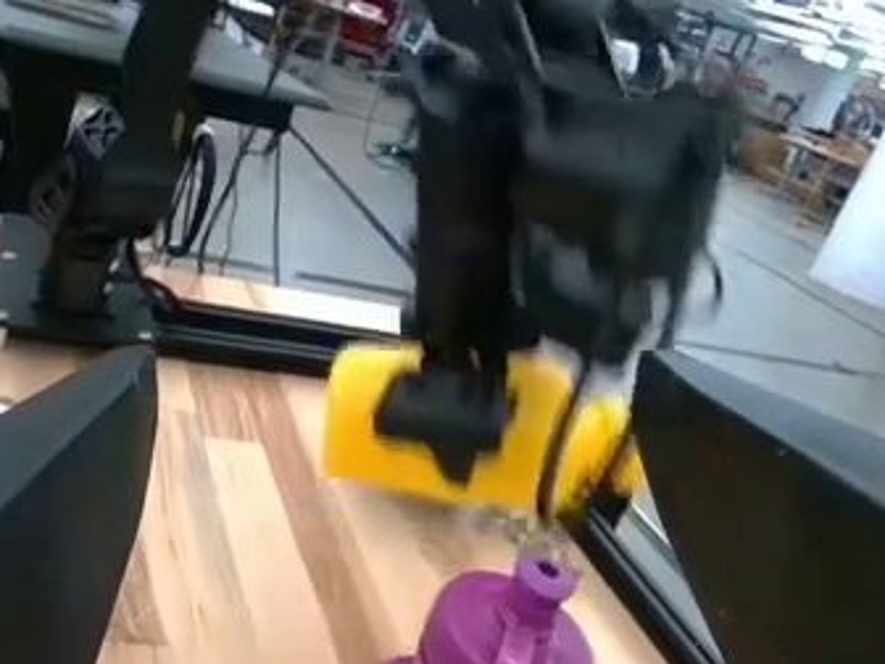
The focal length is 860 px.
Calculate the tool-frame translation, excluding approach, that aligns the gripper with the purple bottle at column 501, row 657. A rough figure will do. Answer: right 2 inches, down 5 inches
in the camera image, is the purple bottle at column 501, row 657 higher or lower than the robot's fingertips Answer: lower
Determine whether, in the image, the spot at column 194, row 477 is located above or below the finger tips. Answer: below
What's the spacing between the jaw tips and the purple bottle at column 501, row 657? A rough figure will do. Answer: approx 6 inches
